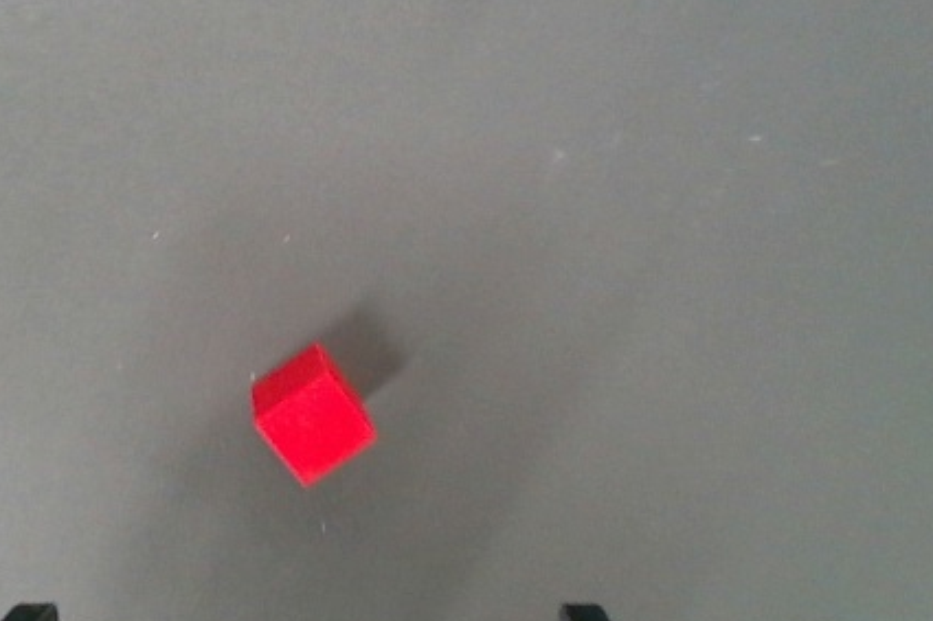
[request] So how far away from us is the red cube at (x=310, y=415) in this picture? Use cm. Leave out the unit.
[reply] 31.8
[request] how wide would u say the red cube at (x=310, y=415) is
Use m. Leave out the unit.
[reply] 0.036
